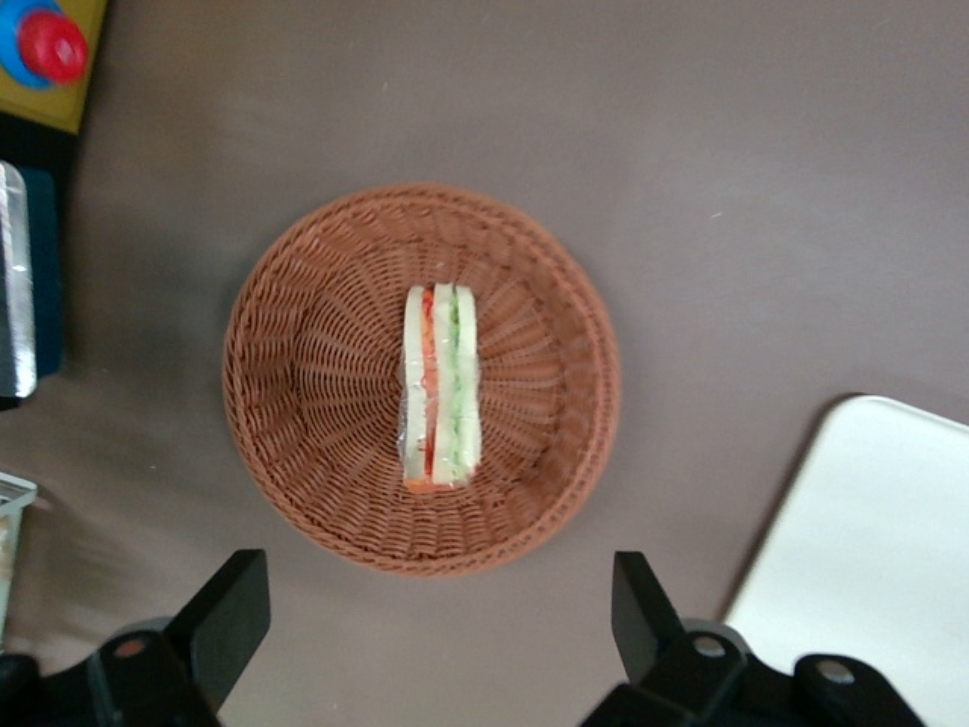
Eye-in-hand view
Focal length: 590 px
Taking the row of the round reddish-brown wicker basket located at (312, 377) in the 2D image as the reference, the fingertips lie below it.
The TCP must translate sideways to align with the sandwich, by 1.9 centimetres left.
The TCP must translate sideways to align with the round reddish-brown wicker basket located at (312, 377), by 13.1 centimetres left.
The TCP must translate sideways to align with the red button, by 27.4 centimetres left.
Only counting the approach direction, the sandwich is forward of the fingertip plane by 22.8 centimetres.
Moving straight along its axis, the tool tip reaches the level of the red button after 26.9 centimetres.
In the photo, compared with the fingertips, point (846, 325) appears higher.
